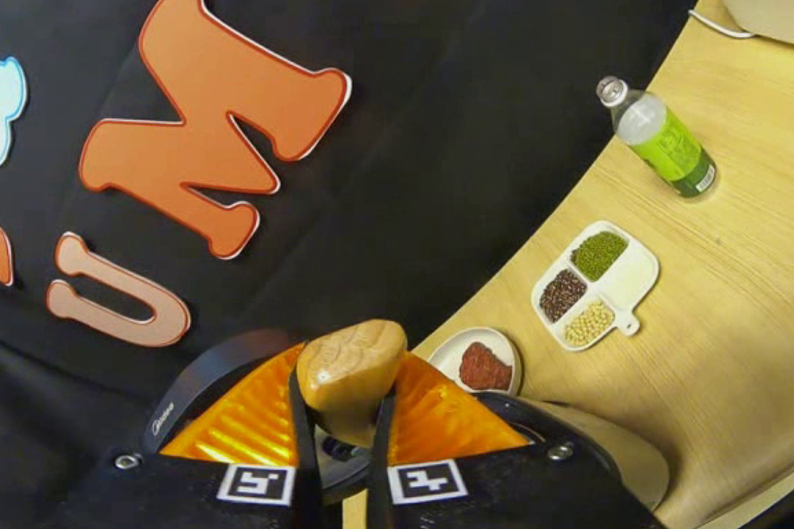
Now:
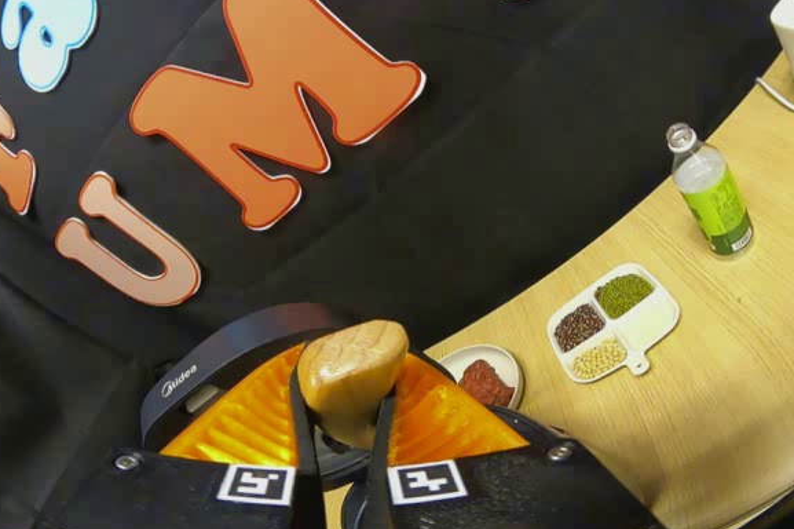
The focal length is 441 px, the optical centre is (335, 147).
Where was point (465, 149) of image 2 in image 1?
[408, 143]
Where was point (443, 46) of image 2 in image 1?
[361, 45]
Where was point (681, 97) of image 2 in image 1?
[617, 44]
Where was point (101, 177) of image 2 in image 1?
[69, 237]
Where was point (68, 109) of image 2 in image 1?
[22, 178]
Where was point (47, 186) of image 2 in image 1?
[24, 255]
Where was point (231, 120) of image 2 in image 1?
[175, 160]
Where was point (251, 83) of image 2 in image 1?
[184, 121]
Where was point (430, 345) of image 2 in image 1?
[426, 335]
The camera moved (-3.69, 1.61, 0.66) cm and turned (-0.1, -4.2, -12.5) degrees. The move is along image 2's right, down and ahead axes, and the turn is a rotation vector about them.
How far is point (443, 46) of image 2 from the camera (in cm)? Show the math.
In image 1: (361, 45)
Lens distortion: too large to triangulate
Estimated depth ≈ 56.4 cm
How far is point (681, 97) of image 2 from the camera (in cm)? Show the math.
In image 1: (617, 44)
Lens distortion: too large to triangulate
Estimated depth ≈ 52.6 cm
